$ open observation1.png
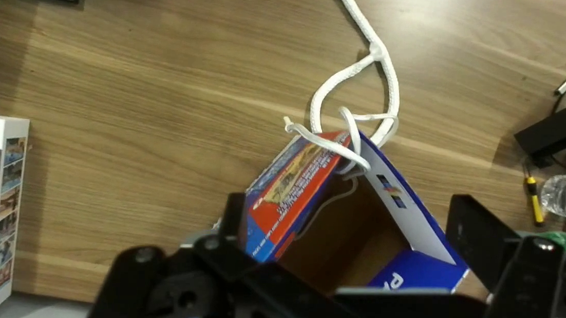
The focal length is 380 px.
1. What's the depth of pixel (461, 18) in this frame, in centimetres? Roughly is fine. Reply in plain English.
The camera sees pixel (461, 18) at a depth of 56cm.
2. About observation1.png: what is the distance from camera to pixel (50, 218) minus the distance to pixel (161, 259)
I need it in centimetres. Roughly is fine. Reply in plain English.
From the viewpoint, pixel (50, 218) is farther than pixel (161, 259) by approximately 39cm.
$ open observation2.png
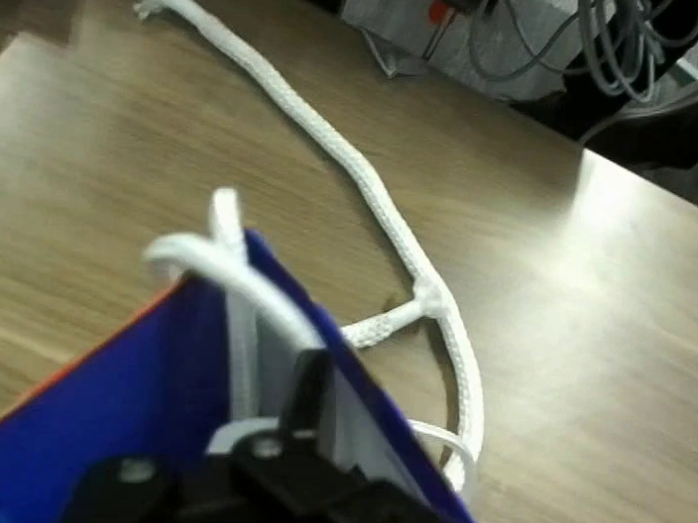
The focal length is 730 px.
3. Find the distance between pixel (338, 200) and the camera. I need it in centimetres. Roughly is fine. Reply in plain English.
By my estimate, pixel (338, 200) is 45cm from the camera.
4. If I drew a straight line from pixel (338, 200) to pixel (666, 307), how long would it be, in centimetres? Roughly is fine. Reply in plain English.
The distance separating pixel (338, 200) and pixel (666, 307) is roughly 24cm.
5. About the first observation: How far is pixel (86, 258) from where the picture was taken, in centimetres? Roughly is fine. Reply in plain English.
The camera sees pixel (86, 258) at a depth of 51cm.
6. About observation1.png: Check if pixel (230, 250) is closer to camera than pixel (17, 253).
Yes
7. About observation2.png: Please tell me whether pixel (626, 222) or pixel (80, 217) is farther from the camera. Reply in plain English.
Of the two, pixel (626, 222) and pixel (80, 217), the farther is pixel (626, 222).
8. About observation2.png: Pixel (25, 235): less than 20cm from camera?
No
